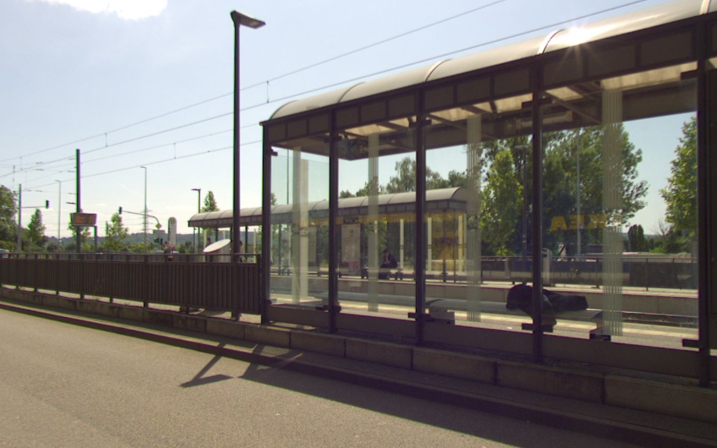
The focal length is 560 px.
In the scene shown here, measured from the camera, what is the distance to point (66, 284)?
1262cm

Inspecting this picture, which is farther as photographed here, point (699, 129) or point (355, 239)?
point (355, 239)

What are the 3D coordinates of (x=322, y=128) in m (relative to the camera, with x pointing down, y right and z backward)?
(-1.20, -0.46, -7.30)

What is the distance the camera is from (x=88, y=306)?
37.6ft

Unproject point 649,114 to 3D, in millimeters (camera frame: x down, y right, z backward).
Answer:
(-1184, 3236, -6226)

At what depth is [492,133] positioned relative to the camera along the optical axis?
764 cm

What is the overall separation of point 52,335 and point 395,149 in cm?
667

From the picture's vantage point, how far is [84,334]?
9.87 m

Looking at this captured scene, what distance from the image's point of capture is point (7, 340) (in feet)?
30.8

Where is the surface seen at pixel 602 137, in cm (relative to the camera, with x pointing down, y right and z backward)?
(-72, 210, -481)

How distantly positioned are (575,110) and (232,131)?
492 cm

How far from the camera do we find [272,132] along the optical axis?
314 inches

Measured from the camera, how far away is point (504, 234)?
3941cm

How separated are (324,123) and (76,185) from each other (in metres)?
41.6

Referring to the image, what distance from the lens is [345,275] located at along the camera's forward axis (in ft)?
80.0

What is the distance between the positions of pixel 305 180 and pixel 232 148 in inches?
60.4

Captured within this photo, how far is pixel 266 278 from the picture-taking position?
26.0 ft

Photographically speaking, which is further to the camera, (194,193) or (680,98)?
(194,193)

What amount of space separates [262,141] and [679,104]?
17.0 ft

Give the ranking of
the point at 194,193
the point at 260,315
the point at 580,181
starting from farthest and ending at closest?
the point at 580,181 > the point at 194,193 > the point at 260,315

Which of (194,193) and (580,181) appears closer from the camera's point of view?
(194,193)

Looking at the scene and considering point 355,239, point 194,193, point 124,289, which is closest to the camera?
point 124,289

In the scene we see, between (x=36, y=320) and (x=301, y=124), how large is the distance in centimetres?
824
